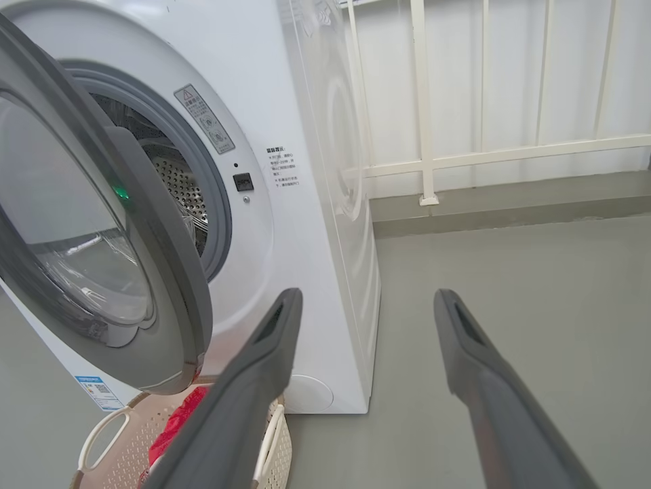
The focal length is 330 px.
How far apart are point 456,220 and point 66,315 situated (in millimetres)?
1188

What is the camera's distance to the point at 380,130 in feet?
4.568

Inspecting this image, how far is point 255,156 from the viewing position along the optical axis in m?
0.440

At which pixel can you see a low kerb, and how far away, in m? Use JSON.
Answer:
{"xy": [567, 197], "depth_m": 1.188}

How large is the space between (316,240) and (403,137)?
1.071m

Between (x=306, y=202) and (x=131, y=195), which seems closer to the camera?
(x=131, y=195)

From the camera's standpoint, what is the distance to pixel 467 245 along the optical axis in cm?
118.5

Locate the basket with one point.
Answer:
(106, 435)

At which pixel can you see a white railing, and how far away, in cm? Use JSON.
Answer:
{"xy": [536, 150], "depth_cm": 123.2}

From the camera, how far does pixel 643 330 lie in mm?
662

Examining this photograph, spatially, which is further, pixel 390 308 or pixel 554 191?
pixel 554 191

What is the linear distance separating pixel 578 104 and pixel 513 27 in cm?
37.3

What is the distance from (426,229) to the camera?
1.313m

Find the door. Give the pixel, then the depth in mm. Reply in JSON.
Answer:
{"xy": [148, 223], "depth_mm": 287}

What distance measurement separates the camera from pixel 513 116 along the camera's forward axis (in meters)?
1.268

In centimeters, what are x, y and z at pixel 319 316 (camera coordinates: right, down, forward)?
(-1.2, 11.5, 51.9)

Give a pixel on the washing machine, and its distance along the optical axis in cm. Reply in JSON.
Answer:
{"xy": [304, 203], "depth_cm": 44.0}

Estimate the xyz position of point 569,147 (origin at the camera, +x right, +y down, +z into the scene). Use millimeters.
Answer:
(927, -374, 1201)

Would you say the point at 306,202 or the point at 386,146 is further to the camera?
the point at 386,146

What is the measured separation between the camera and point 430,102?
4.342ft

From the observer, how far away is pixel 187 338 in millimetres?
349

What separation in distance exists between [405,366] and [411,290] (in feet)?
1.029
